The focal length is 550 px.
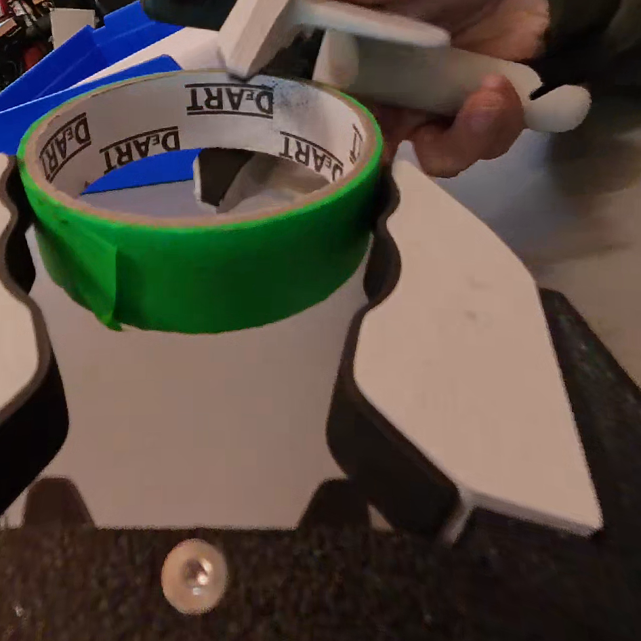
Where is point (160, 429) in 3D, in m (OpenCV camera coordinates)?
(-0.075, 0.046, 0.250)

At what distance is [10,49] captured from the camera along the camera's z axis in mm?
3533

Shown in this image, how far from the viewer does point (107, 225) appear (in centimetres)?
9.2

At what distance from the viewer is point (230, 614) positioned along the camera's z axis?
5.3cm

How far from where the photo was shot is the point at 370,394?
0.252 ft

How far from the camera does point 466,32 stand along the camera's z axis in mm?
226

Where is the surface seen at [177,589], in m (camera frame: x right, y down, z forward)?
(-0.014, 0.024, 0.055)

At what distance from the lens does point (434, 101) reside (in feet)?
0.676

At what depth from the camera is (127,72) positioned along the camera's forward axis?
0.310m

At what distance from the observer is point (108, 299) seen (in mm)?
103

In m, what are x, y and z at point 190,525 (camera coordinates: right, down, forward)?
(-0.051, 0.072, 0.216)

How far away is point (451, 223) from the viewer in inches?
4.18
